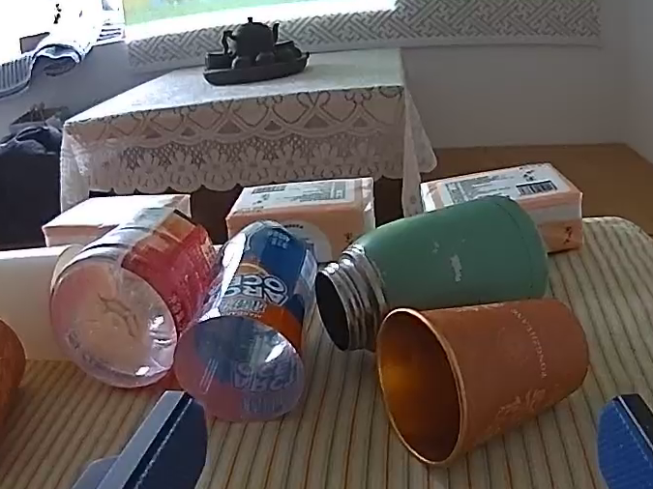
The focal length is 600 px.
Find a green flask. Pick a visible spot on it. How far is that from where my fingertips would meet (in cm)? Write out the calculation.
Where the fingertips would meet: at (404, 402), depth: about 12.9 cm
Green flask: at (474, 251), depth: about 32.4 cm
Forward = object depth - fingertip depth = 32.4 - 12.9 = 19.5 cm
Right of the fingertips: about 4.0 cm
Down from the fingertips: about -2.9 cm
Total distance = sqrt(forward^2 + right^2 + down^2) = sqrt(19.5^2 + 4.0^2 + (-2.9)^2) = 20.1 cm
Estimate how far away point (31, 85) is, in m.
1.686
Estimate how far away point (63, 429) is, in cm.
28.4
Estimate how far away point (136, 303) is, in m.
0.296
